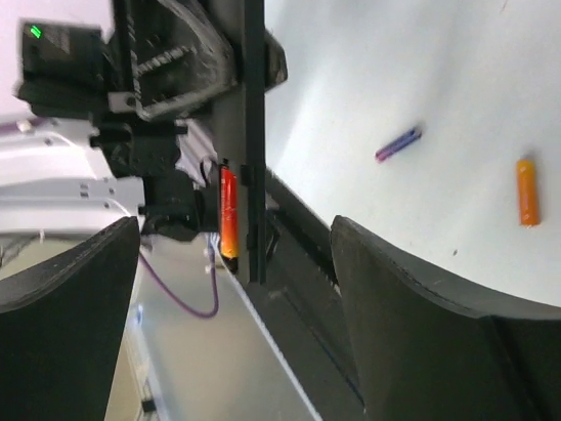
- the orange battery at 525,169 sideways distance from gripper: 18.9 cm right
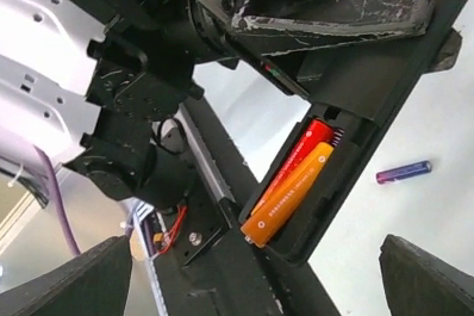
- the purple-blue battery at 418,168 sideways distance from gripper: 12.7 cm right
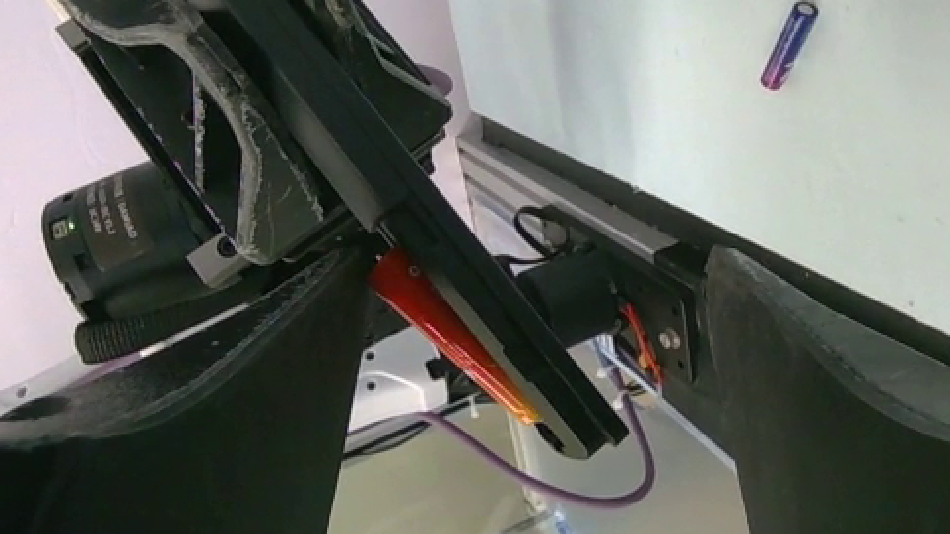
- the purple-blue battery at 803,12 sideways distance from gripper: 10.9 cm right
